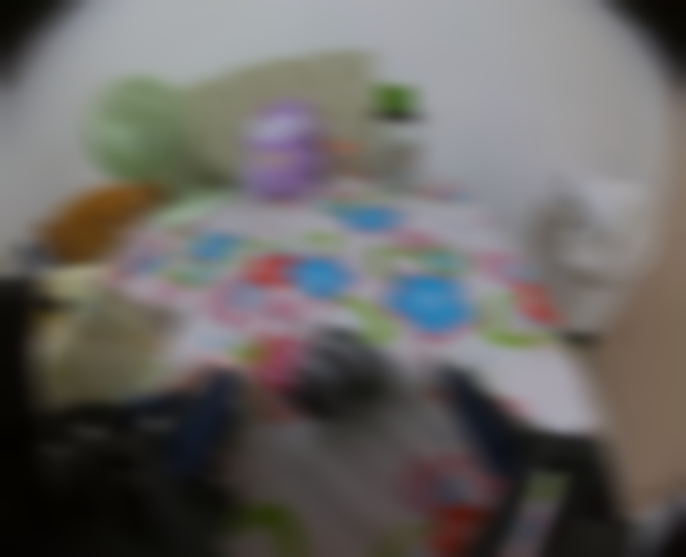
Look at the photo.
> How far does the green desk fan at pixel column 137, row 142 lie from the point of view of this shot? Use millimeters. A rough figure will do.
286mm
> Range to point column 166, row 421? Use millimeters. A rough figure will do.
65mm
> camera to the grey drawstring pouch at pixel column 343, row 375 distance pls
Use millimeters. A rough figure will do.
132mm
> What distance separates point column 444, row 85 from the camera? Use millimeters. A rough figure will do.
384mm
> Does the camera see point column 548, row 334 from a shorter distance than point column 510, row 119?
yes
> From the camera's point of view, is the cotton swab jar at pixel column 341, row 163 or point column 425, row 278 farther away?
the cotton swab jar at pixel column 341, row 163
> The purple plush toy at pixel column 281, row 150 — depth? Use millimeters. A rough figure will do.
399mm
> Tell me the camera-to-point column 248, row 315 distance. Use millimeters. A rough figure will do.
227mm
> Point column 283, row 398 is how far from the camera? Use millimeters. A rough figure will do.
165mm
